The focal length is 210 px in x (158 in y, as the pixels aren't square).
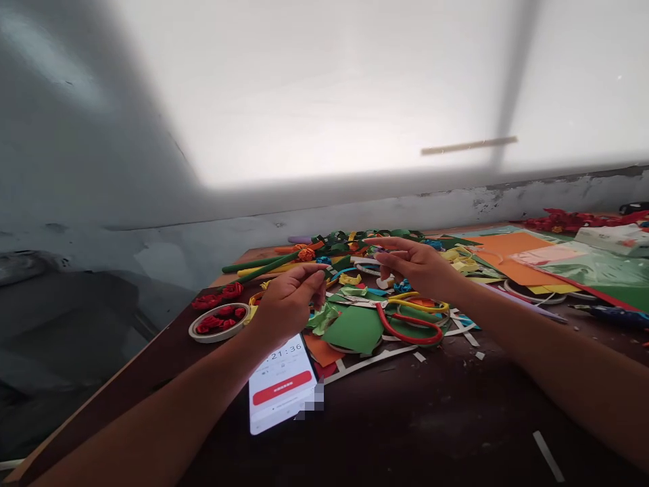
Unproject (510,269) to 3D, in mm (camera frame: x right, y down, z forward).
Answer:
(373, 70, 369)

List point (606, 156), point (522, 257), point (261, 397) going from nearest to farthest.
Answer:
1. point (261, 397)
2. point (522, 257)
3. point (606, 156)

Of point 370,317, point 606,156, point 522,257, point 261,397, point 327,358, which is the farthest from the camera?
point 606,156

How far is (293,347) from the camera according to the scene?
0.988ft

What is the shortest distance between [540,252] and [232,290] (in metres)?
0.678

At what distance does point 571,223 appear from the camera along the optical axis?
1.709 feet

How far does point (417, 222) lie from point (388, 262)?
1.805 ft

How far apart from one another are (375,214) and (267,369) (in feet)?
2.027

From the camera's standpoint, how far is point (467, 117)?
0.530m

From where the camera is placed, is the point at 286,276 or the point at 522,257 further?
the point at 522,257

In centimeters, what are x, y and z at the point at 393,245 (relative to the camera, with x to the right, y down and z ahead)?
(9.6, 0.3, 27.9)

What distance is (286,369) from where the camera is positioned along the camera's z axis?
269 mm

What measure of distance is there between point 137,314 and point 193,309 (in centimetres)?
78.9

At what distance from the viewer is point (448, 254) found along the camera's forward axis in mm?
410

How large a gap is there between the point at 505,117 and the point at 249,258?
924 millimetres

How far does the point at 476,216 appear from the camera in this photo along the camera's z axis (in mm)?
723

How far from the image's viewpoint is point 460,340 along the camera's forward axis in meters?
0.257

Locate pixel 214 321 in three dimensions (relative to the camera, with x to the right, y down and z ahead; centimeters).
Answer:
(-17.8, 17.2, 39.2)

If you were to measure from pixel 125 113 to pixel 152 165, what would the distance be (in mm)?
152

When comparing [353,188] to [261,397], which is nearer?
[261,397]

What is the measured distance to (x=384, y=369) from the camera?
245 mm

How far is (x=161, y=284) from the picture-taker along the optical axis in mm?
940
